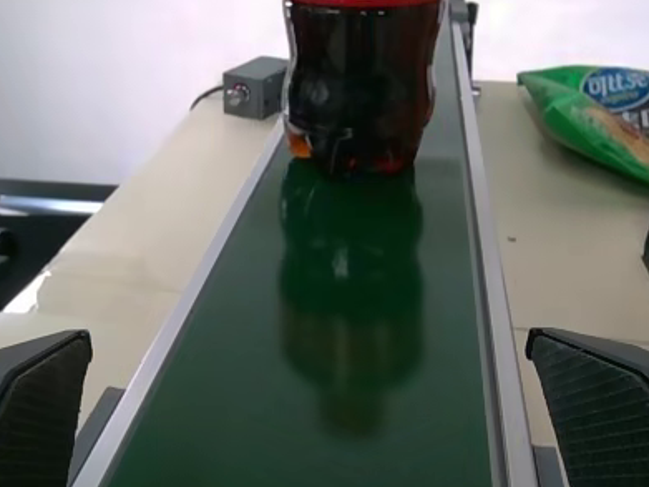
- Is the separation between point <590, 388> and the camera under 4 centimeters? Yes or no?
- No
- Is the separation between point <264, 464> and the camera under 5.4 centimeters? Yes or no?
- No
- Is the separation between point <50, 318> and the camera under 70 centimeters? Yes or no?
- Yes
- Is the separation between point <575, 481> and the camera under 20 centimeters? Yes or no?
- Yes
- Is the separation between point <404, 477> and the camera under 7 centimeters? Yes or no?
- No
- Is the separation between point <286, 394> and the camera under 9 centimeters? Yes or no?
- No
